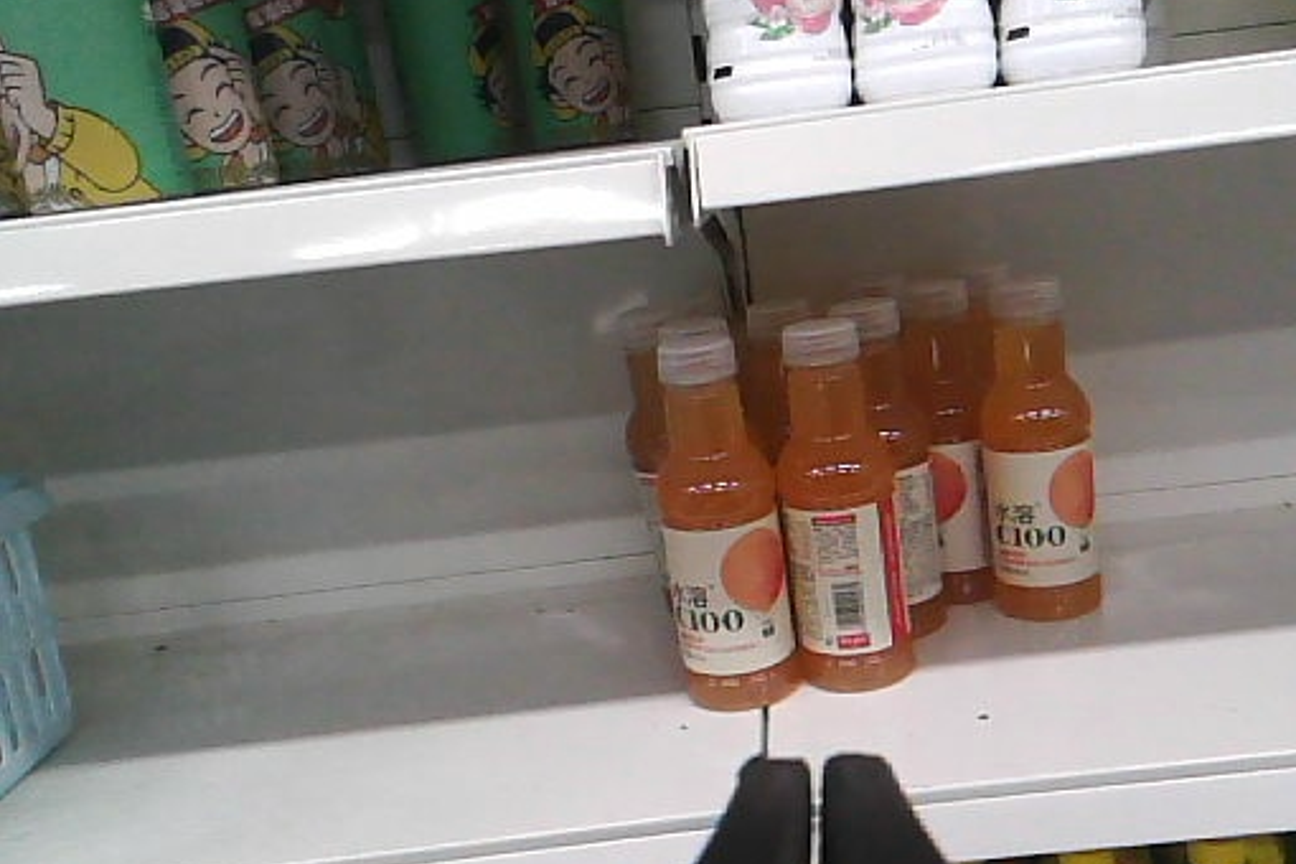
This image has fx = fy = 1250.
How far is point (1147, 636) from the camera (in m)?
0.697
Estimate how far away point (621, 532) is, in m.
0.885
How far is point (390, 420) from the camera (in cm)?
86.0
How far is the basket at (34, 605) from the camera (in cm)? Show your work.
True span ≈ 15.5 cm
Endpoints: (34, 486), (34, 766)
Span in pixels = 766 − 486 = 280 px
Distance from the camera = focal length × true span ÷ span in pixels = 1250 × 15.5 ÷ 280 = 69.2 cm
